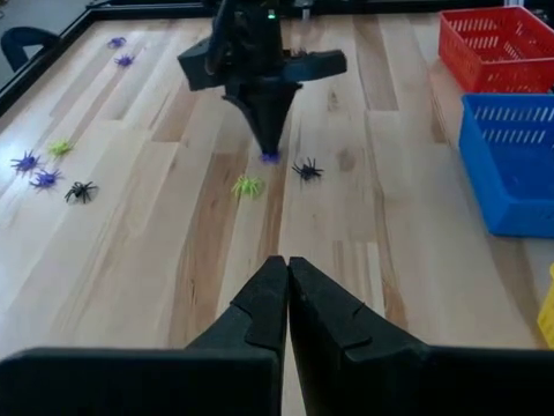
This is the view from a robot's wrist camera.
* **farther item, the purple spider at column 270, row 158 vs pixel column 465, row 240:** the purple spider at column 270, row 158
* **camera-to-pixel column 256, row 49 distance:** 347 millimetres
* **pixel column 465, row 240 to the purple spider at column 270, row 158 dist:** 212 millimetres
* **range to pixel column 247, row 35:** 342 millimetres
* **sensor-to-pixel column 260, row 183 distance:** 399 millimetres
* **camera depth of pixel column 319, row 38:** 629 millimetres
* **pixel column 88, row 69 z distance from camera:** 591 millimetres
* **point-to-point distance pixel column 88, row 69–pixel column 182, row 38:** 171 millimetres
